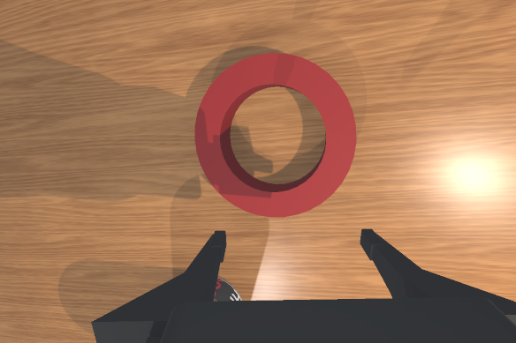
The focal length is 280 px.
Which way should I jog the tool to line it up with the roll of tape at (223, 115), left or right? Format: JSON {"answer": "left"}
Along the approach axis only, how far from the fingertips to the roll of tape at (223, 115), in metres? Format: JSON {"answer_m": 0.083}
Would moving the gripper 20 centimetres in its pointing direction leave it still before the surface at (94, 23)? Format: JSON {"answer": false}
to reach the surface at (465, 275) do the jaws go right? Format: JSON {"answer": true}
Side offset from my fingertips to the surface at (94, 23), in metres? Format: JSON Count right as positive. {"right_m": -0.151}
